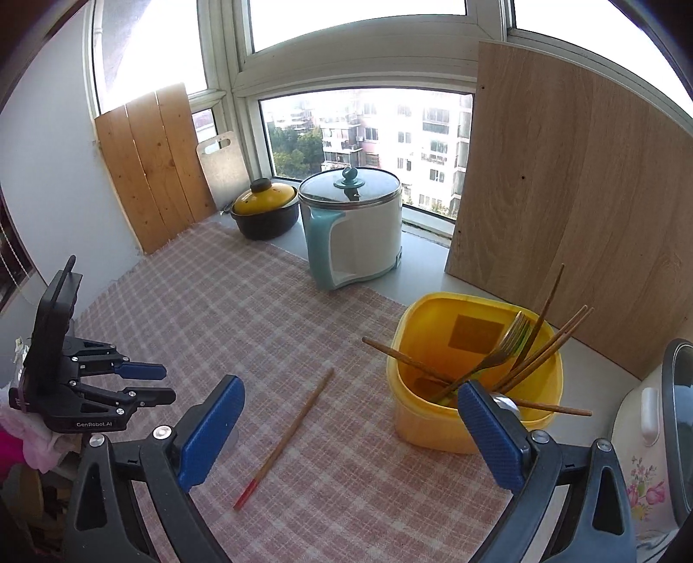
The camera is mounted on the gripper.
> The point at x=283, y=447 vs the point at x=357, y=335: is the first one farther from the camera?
No.
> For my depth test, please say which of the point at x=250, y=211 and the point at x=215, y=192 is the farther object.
The point at x=215, y=192.
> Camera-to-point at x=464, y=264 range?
42.7 cm.
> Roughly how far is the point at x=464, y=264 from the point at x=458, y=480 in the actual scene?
33.8 cm.
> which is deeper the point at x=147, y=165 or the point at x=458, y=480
The point at x=147, y=165.
